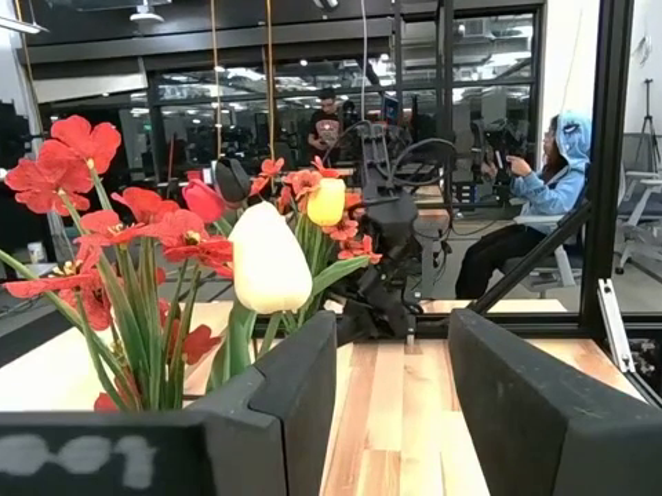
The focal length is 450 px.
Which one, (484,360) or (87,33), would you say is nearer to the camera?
(484,360)

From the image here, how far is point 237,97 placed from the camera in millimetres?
4881

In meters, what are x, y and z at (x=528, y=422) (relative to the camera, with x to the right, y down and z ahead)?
(0.031, 0.027, 0.067)

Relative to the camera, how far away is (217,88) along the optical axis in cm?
486.5

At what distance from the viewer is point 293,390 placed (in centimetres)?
6.6

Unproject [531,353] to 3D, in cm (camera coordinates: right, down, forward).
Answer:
(3.6, 1.9, 7.7)

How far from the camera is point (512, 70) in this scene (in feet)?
14.996

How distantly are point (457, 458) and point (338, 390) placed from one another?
20.6 cm

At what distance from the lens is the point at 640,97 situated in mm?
3897

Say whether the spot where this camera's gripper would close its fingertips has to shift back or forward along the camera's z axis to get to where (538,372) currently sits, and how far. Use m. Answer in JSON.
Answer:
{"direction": "back", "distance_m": 0.039}

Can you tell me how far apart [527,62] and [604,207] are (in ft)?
15.009

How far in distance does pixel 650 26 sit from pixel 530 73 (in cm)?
107.9

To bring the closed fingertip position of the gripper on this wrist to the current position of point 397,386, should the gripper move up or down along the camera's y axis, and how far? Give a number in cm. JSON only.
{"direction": "down", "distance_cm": 18.3}

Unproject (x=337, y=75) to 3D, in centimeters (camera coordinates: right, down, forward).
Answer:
(7.2, -185.4, 479.7)

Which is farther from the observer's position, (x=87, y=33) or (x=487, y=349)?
(x=87, y=33)

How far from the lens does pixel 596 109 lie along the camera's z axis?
0.662 metres

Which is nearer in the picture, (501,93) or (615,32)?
(615,32)

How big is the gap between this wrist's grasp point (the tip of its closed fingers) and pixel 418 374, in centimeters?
60.2

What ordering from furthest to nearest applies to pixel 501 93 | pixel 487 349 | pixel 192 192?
1. pixel 501 93
2. pixel 192 192
3. pixel 487 349

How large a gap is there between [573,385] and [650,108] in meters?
4.906

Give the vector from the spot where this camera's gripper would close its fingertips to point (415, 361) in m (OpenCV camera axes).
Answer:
(0.121, 0.163, 0.603)

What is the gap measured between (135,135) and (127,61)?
76.6 centimetres

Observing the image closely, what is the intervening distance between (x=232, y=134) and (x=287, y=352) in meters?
5.146

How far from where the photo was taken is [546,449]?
0.062 m

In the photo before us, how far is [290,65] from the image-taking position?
4818 millimetres

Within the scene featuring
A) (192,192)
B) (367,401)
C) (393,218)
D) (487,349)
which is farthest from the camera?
(367,401)

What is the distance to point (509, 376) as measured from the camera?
0.072 m
